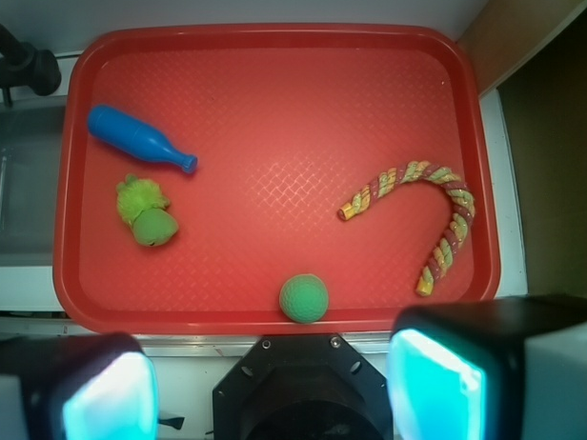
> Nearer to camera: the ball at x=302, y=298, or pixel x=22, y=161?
the ball at x=302, y=298
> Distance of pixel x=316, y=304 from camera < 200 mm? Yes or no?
no
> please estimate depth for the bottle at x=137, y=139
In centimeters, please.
29.4 cm
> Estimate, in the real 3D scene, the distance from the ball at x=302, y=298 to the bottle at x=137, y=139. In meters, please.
0.216 m
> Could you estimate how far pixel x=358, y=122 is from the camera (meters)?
0.335 m
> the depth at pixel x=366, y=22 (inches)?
13.3 in
